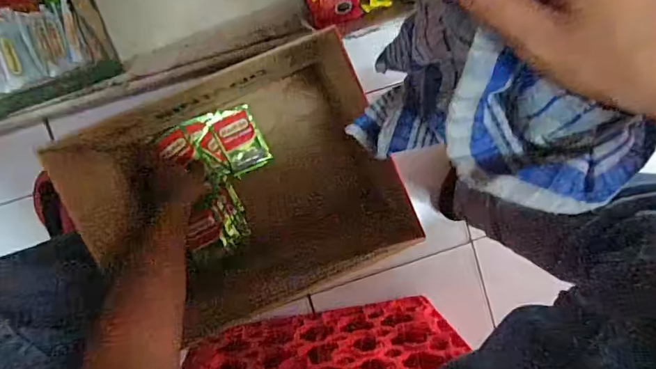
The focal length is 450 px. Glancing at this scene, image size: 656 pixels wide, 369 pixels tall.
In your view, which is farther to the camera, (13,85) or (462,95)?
(13,85)

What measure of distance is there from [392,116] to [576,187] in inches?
8.67

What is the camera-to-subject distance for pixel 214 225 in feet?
2.34

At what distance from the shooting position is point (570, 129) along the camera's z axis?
0.24 metres

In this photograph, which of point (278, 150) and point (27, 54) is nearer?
point (27, 54)

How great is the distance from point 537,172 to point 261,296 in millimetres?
576

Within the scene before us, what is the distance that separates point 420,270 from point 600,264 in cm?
44.4

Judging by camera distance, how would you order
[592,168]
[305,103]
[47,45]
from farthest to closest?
[305,103] → [47,45] → [592,168]

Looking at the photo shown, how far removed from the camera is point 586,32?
0.18 m

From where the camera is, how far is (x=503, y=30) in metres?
0.20

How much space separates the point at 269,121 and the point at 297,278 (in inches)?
10.57

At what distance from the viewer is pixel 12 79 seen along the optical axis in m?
0.54

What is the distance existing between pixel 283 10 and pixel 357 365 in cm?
50.6

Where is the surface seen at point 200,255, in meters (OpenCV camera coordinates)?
(-0.200, 0.111, 0.701)

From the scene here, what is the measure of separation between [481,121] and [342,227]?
53.5 cm

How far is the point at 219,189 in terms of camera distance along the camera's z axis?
0.71 metres

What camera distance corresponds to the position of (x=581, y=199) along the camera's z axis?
0.801 ft

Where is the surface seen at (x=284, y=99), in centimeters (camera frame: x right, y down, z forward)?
(-7.0, -13.6, 71.6)

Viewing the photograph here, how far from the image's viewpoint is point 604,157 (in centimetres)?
23.7

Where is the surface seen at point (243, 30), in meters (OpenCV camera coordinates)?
(-0.126, -0.230, 0.665)

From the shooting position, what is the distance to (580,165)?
241 millimetres

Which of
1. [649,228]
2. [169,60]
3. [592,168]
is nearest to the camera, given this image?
[592,168]

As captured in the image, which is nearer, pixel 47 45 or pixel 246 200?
pixel 47 45
